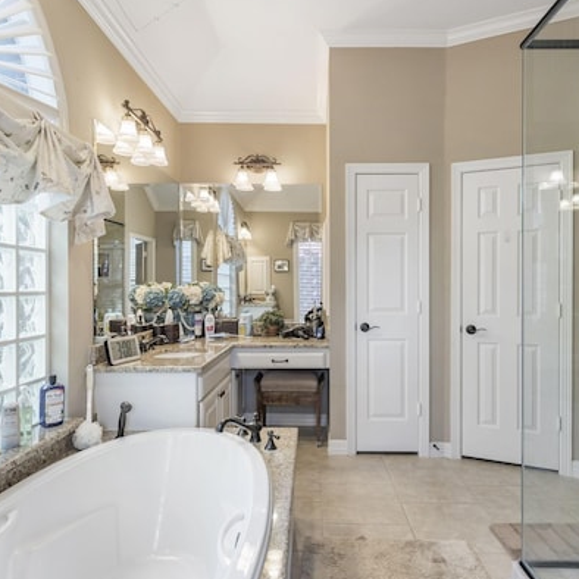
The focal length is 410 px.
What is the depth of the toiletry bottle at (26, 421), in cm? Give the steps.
Edges: (24, 390), (27, 445)
Physical span ≈ 21.8 cm
Span in the image = √((27 − 24)² + (445 − 390)²) = 55 px
Depth = focal length × physical span ÷ span in the image = 410 × 21.8 ÷ 55 = 162.5 cm
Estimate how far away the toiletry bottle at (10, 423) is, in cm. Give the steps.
Edges: (10, 403), (10, 449)
Physical span ≈ 17.9 cm
Span in the image = 449 − 403 = 46 px
Depth = focal length × physical span ÷ span in the image = 410 × 17.9 ÷ 46 = 159.5 cm
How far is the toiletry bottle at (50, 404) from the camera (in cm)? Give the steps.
Edges: (52, 374), (51, 427)
Physical span ≈ 23.5 cm
Span in the image = √((52 − 51)² + (427 − 374)²) = 53 px
Depth = focal length × physical span ÷ span in the image = 410 × 23.5 ÷ 53 = 181.8 cm
